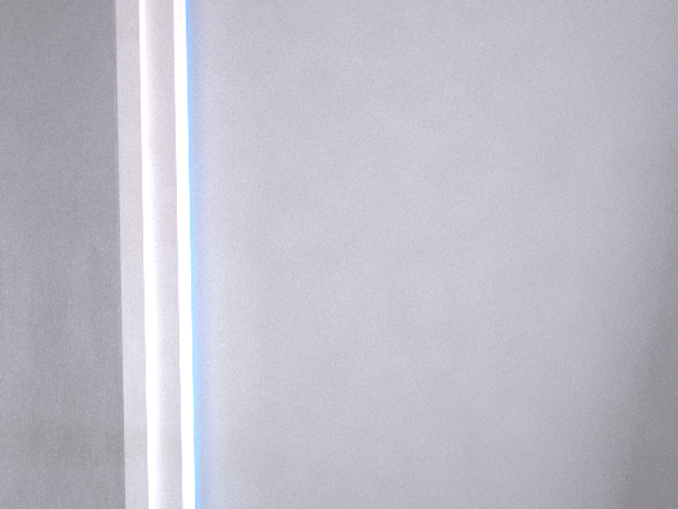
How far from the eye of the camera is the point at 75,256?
254cm

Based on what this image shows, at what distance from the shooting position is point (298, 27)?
248 centimetres

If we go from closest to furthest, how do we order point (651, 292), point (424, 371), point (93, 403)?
point (651, 292) < point (424, 371) < point (93, 403)

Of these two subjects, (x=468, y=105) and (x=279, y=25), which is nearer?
(x=468, y=105)

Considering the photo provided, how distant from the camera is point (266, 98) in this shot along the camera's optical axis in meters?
2.51

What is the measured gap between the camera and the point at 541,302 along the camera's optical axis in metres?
2.29

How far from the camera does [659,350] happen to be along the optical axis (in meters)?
2.21

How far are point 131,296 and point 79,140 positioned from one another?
37 centimetres

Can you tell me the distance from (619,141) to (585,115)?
0.08 m

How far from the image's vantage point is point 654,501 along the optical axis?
2.21 m

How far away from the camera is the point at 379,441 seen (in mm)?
2414

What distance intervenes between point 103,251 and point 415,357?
73 cm

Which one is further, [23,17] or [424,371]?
[23,17]

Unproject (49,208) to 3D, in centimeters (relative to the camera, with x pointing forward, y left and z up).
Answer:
(257, 66, 10)

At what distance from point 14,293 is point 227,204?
54 centimetres

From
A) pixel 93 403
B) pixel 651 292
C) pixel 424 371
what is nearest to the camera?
pixel 651 292

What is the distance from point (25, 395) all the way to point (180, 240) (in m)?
0.52

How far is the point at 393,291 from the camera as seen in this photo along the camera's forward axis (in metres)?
2.40

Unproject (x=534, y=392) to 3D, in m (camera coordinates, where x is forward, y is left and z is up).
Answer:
(2.30, -0.39, -0.27)

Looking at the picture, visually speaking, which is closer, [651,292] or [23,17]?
[651,292]

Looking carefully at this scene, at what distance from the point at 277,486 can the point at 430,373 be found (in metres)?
0.44

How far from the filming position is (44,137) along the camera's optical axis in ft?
8.43

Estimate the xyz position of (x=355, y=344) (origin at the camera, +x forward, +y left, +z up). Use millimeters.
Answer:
(2431, -35, -191)
